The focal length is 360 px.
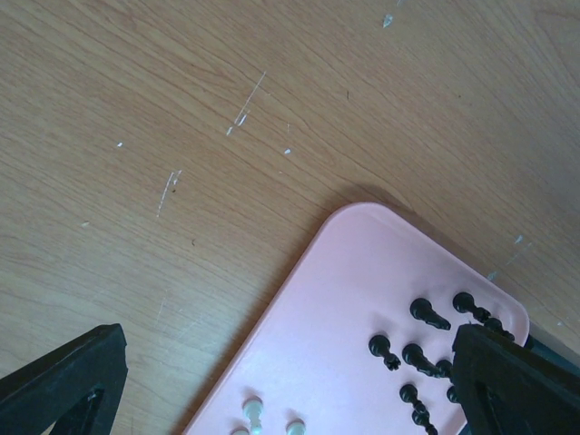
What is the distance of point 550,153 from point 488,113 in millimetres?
69

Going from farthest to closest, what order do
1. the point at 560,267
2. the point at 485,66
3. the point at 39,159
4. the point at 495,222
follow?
the point at 560,267
the point at 495,222
the point at 485,66
the point at 39,159

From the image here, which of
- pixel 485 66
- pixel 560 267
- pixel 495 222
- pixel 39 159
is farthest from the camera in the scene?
pixel 560 267

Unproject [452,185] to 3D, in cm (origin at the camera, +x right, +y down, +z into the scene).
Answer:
(12.5, -2.4, 27.2)

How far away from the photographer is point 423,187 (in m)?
0.267

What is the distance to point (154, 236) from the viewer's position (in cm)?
23.0

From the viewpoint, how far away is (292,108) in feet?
0.761

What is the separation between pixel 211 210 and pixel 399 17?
7.03 inches

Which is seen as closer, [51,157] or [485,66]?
[51,157]

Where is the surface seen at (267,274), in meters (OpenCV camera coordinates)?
(-0.016, 0.041, 0.255)

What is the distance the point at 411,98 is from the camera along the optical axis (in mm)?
249

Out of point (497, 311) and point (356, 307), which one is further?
point (497, 311)

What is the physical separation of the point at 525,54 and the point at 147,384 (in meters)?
0.367

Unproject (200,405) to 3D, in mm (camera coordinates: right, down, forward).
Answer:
(-68, 143, 267)

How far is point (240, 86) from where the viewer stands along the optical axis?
222 mm

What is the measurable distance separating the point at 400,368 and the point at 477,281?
0.097 metres

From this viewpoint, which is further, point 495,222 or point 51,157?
point 495,222

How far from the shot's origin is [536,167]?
0.937 ft

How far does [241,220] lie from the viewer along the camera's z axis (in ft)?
0.792

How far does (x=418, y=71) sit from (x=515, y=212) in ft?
0.471

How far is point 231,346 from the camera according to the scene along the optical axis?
0.857 ft

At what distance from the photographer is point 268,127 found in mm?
231
